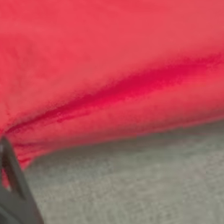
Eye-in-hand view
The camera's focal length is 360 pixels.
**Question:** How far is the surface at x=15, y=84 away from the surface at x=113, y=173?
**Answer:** The real-world distance between the surface at x=15, y=84 and the surface at x=113, y=173 is approximately 56 mm.

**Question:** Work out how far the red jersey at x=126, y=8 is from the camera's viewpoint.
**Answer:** The camera sees the red jersey at x=126, y=8 at a depth of 198 mm.

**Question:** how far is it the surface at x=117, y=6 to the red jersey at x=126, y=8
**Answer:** The direct distance between the surface at x=117, y=6 and the red jersey at x=126, y=8 works out to 4 mm.

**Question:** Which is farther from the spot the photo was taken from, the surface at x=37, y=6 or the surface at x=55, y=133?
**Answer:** Of the pair the surface at x=37, y=6 and the surface at x=55, y=133, the one farther out is the surface at x=37, y=6.

